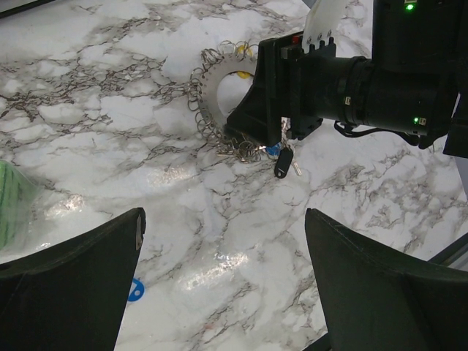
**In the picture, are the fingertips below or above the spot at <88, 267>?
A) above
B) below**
A

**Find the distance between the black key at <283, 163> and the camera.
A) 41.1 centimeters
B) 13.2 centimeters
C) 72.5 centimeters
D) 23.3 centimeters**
A

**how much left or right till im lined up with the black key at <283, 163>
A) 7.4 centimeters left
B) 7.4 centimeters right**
B

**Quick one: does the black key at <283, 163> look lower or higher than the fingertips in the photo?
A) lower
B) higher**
B

